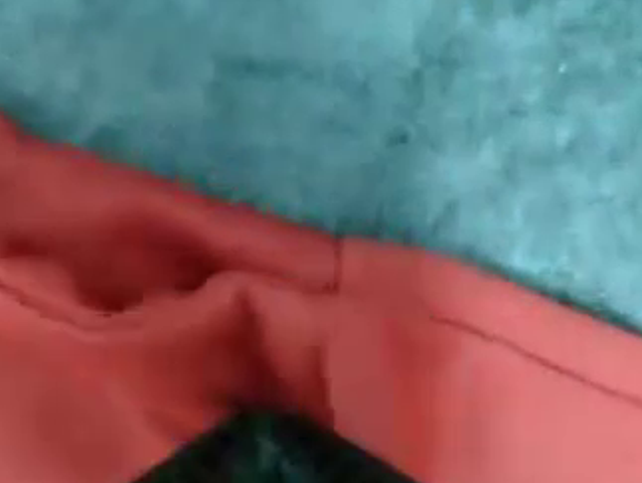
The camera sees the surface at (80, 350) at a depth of 12.6 cm.
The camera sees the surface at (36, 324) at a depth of 12.5 cm.
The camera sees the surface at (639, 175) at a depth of 12.0 cm.
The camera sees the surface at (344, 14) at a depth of 12.4 cm.
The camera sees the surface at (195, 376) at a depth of 12.5 cm.
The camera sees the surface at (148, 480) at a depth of 11.1 cm.
